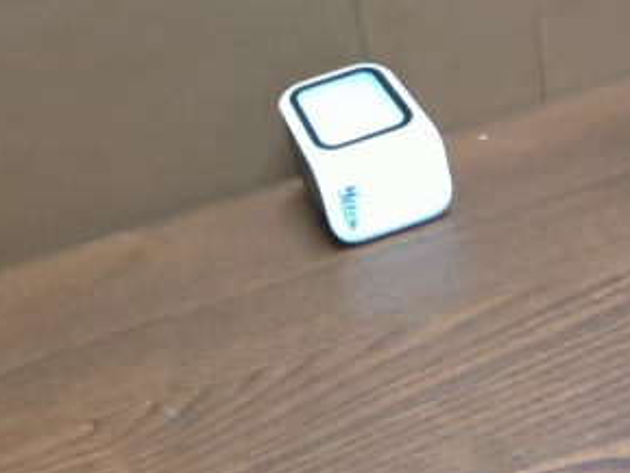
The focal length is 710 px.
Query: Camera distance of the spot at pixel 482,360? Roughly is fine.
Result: 0.37 metres.
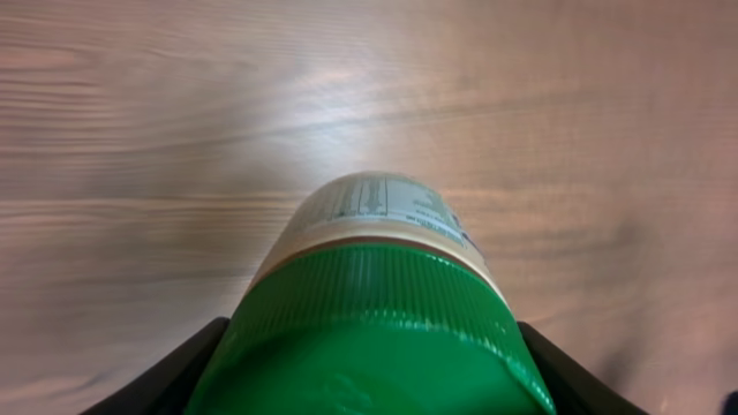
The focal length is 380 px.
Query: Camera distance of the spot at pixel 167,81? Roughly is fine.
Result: 0.33 metres.
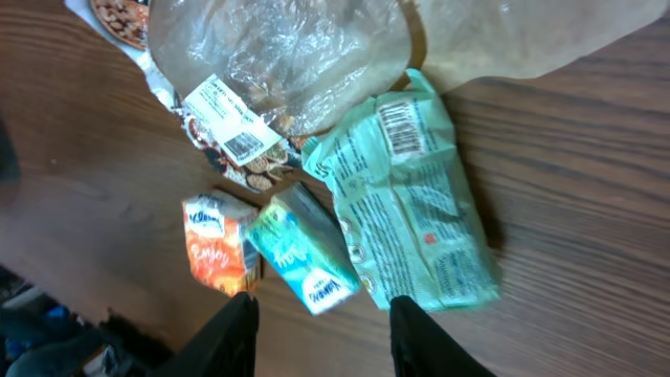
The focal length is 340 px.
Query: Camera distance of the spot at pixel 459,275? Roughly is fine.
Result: 0.16 metres.
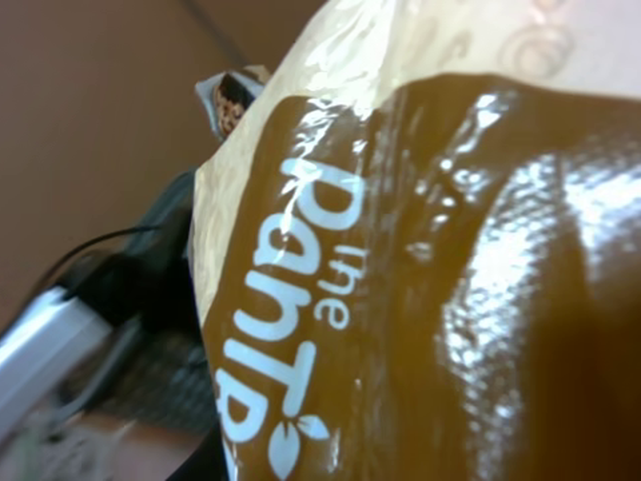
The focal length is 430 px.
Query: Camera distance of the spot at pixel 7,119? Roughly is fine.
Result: 0.79 metres.
